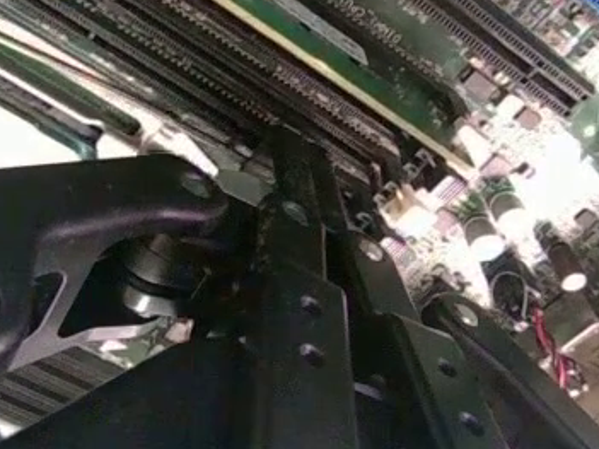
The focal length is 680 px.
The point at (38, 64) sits six inches from the camera.
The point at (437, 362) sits four inches from the camera.
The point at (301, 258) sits four inches from the camera.
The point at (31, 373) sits eight inches from the camera.
